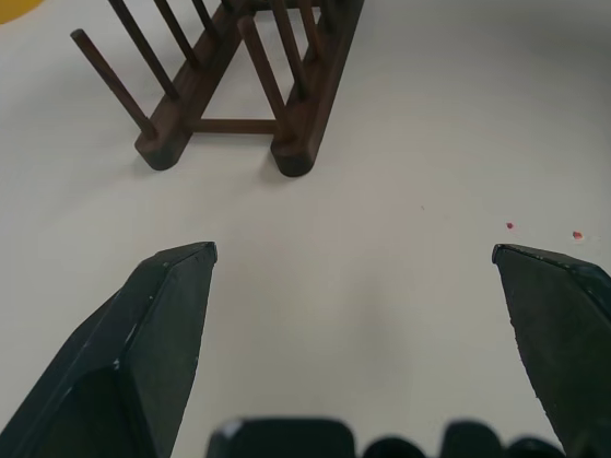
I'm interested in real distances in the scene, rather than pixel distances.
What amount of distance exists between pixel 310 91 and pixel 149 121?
0.10 m

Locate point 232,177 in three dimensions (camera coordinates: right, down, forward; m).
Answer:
(-0.043, -0.030, 0.256)

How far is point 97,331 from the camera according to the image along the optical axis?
0.07 meters

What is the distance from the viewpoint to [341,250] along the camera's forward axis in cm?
20.8

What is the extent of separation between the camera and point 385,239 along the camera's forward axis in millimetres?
206

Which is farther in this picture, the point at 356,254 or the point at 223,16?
the point at 223,16

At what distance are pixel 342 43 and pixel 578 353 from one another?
256 millimetres

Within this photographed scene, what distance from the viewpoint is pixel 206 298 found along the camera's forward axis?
0.325 ft

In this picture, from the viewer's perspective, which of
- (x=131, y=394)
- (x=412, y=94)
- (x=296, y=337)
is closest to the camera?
(x=131, y=394)

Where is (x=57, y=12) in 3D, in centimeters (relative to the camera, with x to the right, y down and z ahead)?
(-25.2, -22.0, 43.8)

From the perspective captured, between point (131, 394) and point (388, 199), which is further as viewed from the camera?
point (388, 199)

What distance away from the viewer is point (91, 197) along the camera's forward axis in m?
0.28

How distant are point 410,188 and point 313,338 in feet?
0.30

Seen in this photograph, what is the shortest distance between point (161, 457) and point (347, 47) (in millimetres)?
276

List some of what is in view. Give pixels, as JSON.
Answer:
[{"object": "rack", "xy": [246, 66]}]

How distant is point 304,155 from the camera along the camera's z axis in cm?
23.6

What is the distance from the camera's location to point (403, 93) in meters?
0.26

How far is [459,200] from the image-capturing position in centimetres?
20.8
